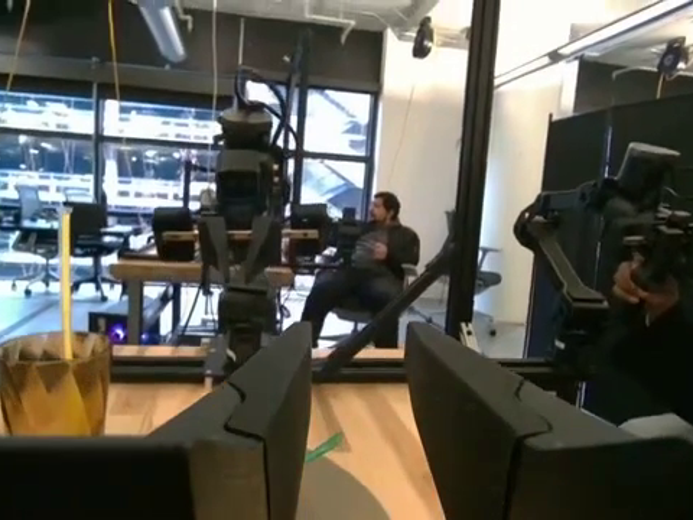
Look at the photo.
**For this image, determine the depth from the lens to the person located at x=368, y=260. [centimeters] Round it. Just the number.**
300

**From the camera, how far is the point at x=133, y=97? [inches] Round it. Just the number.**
164

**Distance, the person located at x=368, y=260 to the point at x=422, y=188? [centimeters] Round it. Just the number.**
153

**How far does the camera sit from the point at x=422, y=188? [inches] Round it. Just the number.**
169

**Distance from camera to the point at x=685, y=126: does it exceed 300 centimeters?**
No.

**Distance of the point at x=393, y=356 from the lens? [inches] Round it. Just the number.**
34

